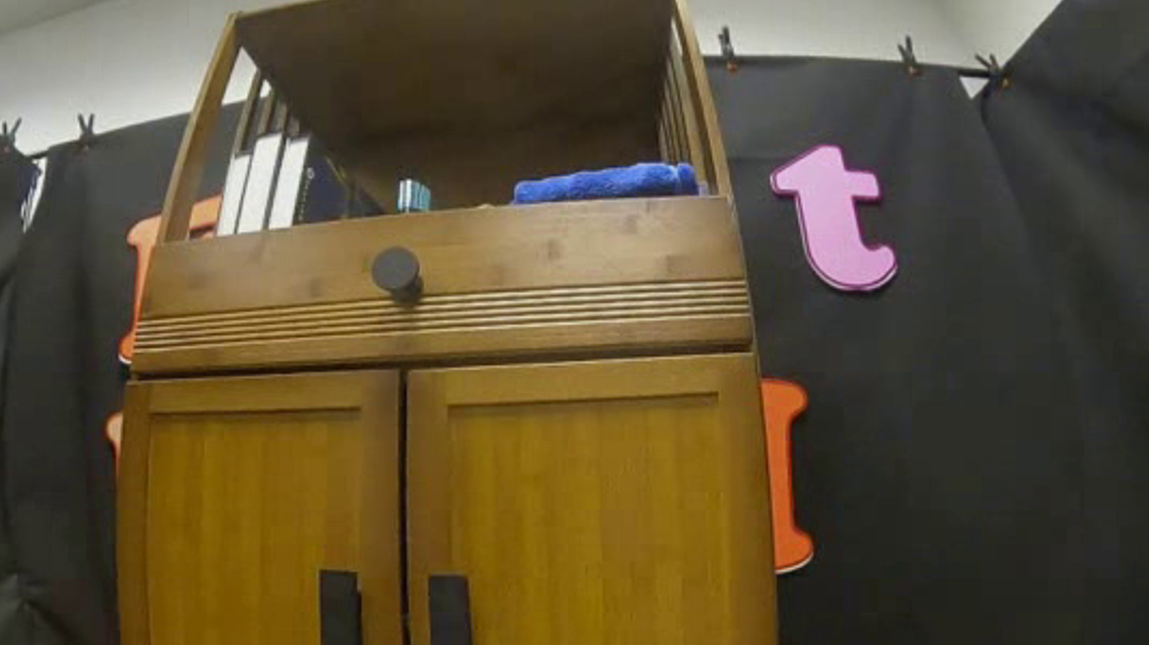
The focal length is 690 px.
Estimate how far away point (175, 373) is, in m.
0.584
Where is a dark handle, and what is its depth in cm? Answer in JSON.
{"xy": [452, 626], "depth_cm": 47.3}
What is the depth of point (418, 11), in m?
0.839
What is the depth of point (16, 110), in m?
2.053
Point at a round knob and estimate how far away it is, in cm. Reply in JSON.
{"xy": [394, 271], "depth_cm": 54.9}
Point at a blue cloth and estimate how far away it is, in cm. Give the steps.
Position in the image: (653, 179)
Edge pixels: (514, 187), (692, 177)
Apparent span = sqrt((692 - 514)^2 + (187 - 177)^2) = 178 px
True span: about 17.4 cm
Distance from the camera = focal length * true span / apparent span = 690 * 17.4 / 178 = 67.4 cm
